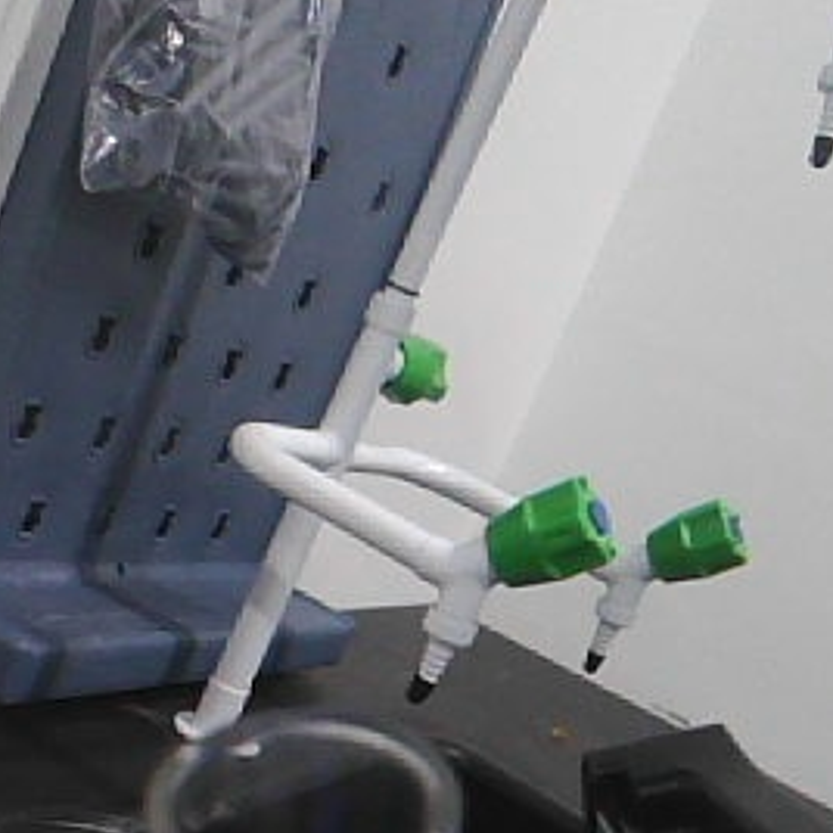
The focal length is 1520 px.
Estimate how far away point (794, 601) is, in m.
1.406
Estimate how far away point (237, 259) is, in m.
0.836
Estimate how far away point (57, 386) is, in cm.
82.9
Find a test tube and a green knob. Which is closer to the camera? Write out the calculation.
Test tube: pixel (306, 831), depth ~ 9.8 cm
Green knob: pixel (548, 536), depth ~ 66.0 cm
Depths: 9.8 < 66.0
Answer: test tube
